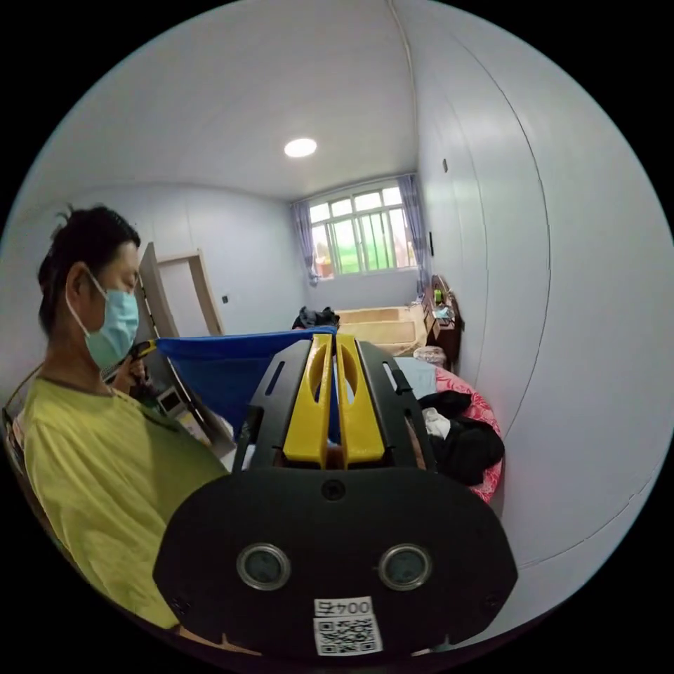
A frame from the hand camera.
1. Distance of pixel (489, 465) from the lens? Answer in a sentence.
Pixel (489, 465) has a depth from the camera of 2 feet.
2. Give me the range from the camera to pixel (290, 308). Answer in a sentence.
Relative to the camera, pixel (290, 308) sits at a depth of 13 feet.
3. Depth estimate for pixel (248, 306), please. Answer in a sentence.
The distance from the camera to pixel (248, 306) is 10 feet.
